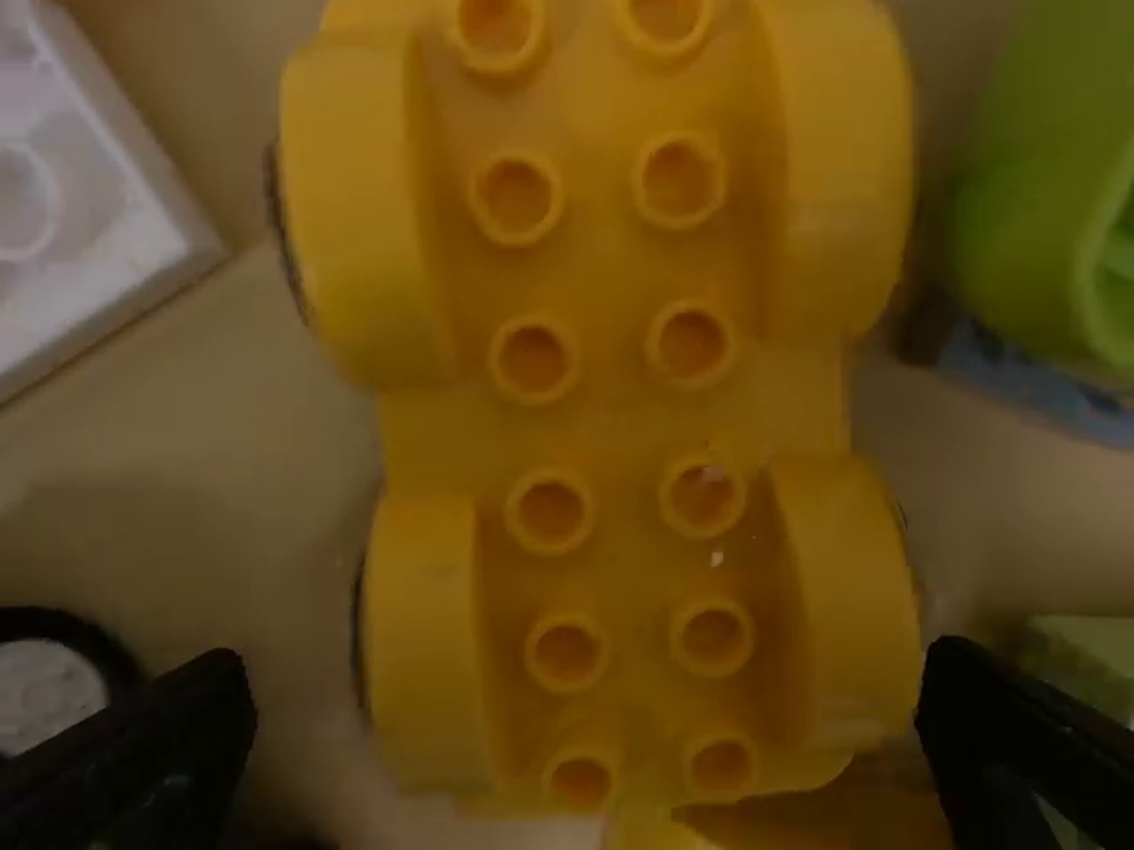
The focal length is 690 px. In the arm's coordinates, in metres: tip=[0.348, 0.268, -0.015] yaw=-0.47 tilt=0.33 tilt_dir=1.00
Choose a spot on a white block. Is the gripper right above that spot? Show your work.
White block: pixel (71, 195)
Going straight down, the gripper lands at: (585, 682)
Gap right in the picture ≈ -0.059 m
Gap up in the picture ≈ 0.064 m
Picture right, in the arm's axes = (cos(yaw), sin(yaw)) = (cos(-0.47), sin(-0.47)) = (0.892, -0.453)
Picture up, in the arm's axes = (-sin(yaw), cos(yaw)) = (0.453, 0.892)
Move = gap right · picture right + gap up · picture up = -0.059 · (0.892, -0.453) + 0.064 · (0.453, 0.892) = (-0.024, 0.084) m
New position = tip + move = (0.348, 0.268) + (-0.024, 0.084) = (0.324, 0.352) m
Distance to move = √((-0.024)² + 0.084²) = 0.087 m
Lined up (within 0.02 m)? 0.087 ≥ 0.02, so no
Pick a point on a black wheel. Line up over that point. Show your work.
Black wheel: pixel (52, 684)
Going straight down, the gripper lands at: (585, 682)
Gap right in the picture ≈ -0.070 m
Gap up in the picture ≈ 0.003 m
Picture right, in the arm's axes = (cos(yaw), sin(yaw)) = (cos(-0.47), sin(-0.47)) = (0.892, -0.453)
Picture up, in the arm's axes = (-sin(yaw), cos(yaw)) = (0.453, 0.892)
Move = gap right · picture right + gap up · picture up = -0.070 · (0.892, -0.453) + 0.003 · (0.453, 0.892) = (-0.061, 0.034) m
New position = tip + move = (0.348, 0.268) + (-0.061, 0.034) = (0.287, 0.302) m
Distance to move = √((-0.061)² + 0.034²) = 0.070 m
Already lined up (within 0.02 m)? 0.070 ≥ 0.02, so no
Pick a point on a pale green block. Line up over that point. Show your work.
Pale green block: pixel (1085, 659)
Going straight down, the gripper lands at: (585, 682)
Gap right in the picture ≈ 0.065 m
Gap up in the picture ≈ 0.005 m
Picture right, in the arm's axes = (cos(yaw), sin(yaw)) = (cos(-0.47), sin(-0.47)) = (0.892, -0.453)
Picture up, in the arm's axes = (-sin(yaw), cos(yaw)) = (0.453, 0.892)
Move = gap right · picture right + gap up · picture up = 0.065 · (0.892, -0.453) + 0.005 · (0.453, 0.892) = (0.060, -0.025) m
New position = tip + move = (0.348, 0.268) + (0.060, -0.025) = (0.408, 0.243) m
Distance to move = √(0.060² + (-0.025)²) = 0.065 m
Already lined up (within 0.02 m)? 0.065 ≥ 0.02, so no
